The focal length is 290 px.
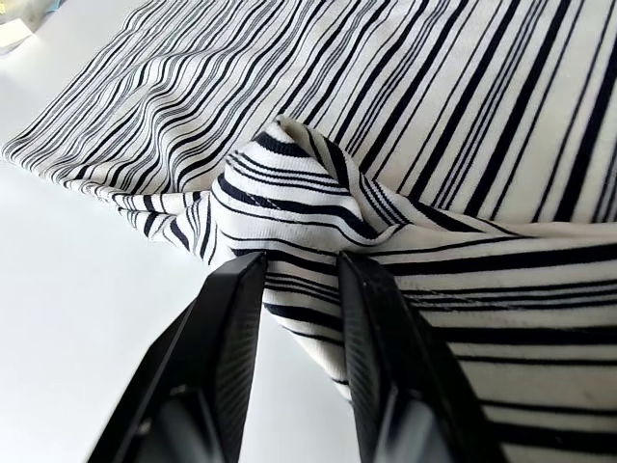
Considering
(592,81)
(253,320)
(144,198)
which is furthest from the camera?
(144,198)

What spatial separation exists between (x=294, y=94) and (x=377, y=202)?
0.100m

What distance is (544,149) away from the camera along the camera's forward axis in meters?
0.106

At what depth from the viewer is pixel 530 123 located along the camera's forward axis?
0.367ft

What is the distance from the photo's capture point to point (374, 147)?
0.433 ft

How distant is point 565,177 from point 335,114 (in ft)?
0.324

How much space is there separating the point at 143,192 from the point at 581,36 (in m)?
0.223

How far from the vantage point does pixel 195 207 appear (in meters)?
0.133

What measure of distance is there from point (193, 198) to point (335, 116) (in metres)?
0.081

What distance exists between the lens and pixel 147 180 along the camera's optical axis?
0.174 m

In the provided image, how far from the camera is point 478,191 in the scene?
108 millimetres

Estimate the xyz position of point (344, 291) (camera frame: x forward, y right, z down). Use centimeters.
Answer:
(8.4, 1.0, 1.3)

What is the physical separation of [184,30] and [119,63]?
0.231ft

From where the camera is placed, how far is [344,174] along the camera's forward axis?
103 millimetres

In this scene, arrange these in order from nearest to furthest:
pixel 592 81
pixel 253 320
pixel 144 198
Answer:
pixel 253 320, pixel 592 81, pixel 144 198

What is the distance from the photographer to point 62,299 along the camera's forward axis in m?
0.163

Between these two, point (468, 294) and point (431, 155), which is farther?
point (431, 155)

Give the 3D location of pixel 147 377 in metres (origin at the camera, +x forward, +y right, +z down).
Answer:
(0.058, -0.032, 0.026)

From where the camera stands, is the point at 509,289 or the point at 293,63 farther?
the point at 293,63

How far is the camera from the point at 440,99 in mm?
131

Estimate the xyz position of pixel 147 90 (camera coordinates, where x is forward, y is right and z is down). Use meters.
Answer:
(0.221, -0.124, -0.119)

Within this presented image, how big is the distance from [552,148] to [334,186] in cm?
8.2
